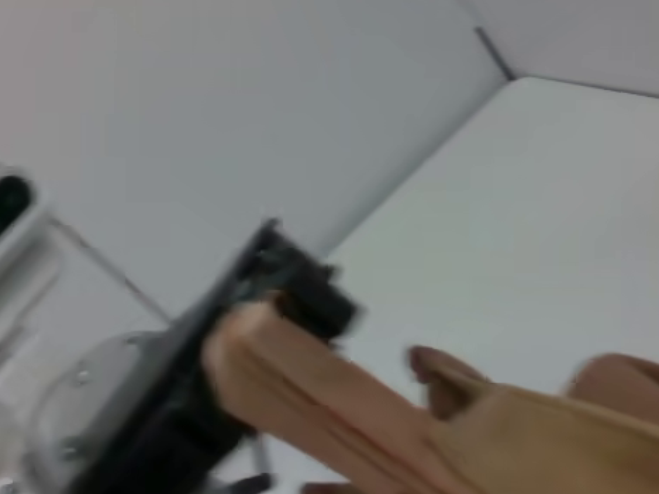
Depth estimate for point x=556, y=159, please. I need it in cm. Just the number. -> 68.2
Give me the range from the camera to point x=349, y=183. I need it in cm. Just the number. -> 83.3
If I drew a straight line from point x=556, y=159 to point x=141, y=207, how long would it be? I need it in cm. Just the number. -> 36.0
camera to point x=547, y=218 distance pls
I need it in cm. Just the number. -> 63.6
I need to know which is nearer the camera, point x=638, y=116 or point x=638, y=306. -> point x=638, y=306
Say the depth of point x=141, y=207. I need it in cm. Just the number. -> 76.0
